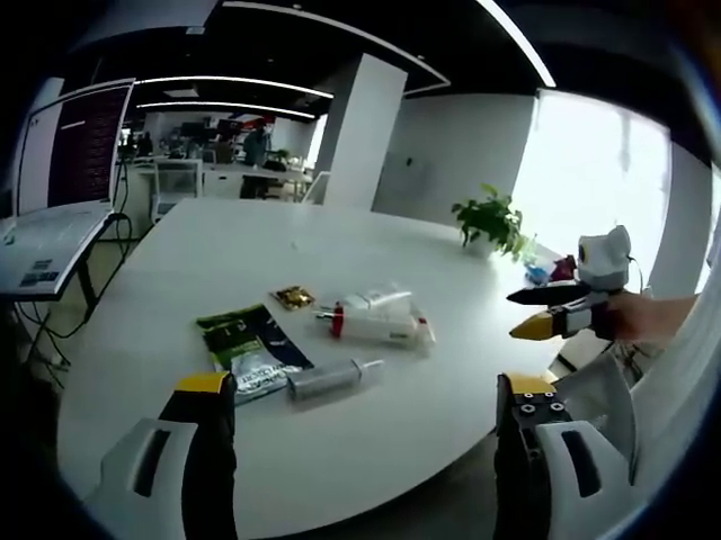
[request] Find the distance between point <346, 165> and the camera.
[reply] Approx. 281.8cm
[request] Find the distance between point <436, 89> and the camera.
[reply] Approx. 280.2cm
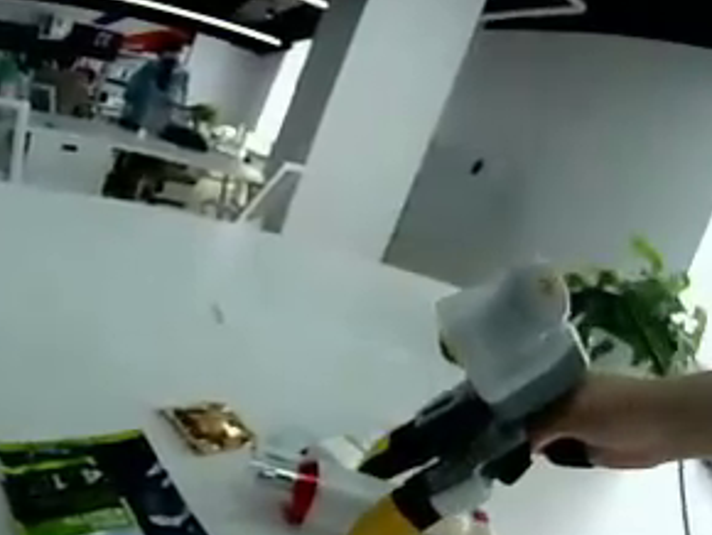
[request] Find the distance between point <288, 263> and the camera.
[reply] Approx. 103.4cm
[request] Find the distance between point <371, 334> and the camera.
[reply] Approx. 79.4cm
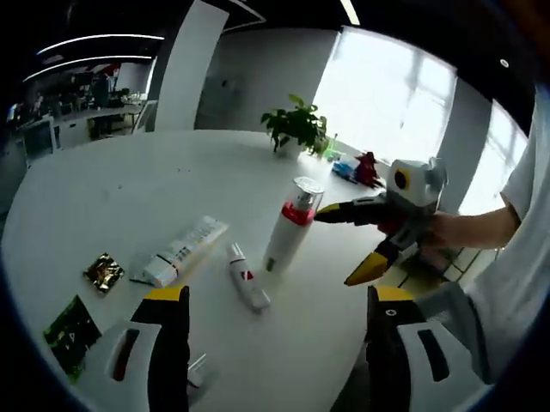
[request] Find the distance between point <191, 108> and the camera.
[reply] Approx. 235.0cm
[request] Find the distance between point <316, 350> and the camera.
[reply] Approx. 18.7cm
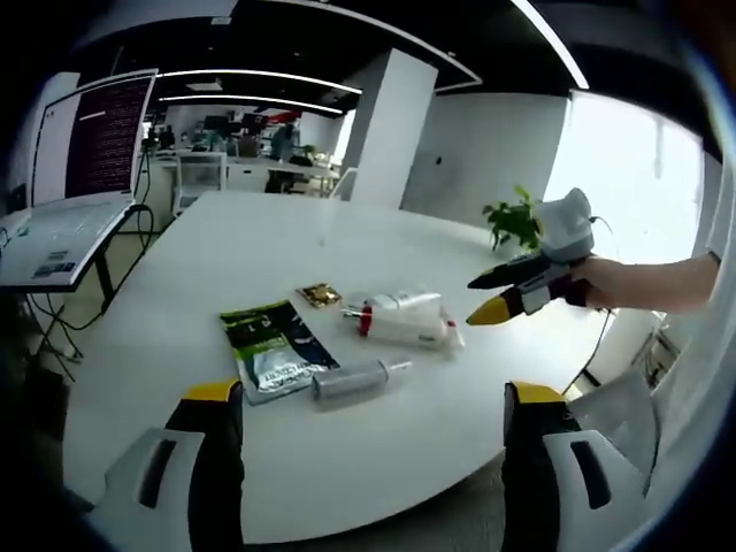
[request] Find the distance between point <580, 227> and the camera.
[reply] Approx. 18.9cm
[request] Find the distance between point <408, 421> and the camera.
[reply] Approx. 23.9cm
